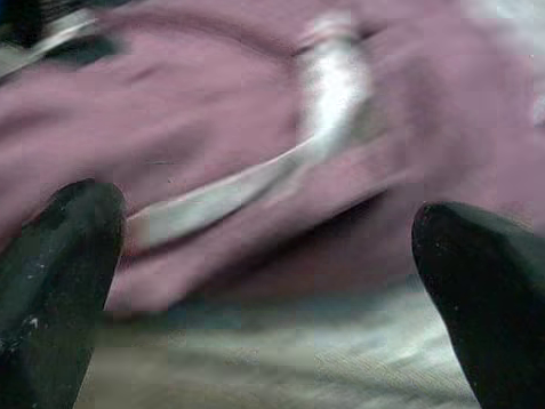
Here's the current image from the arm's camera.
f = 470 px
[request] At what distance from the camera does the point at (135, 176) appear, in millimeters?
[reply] 153 millimeters
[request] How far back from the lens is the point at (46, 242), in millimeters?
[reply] 68 millimeters
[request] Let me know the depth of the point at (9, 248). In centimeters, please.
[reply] 6.8 centimeters
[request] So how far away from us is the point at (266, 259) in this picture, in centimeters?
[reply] 15.9 centimeters
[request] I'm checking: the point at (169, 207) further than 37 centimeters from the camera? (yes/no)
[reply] no
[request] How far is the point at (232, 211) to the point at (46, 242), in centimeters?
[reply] 8.6 centimeters
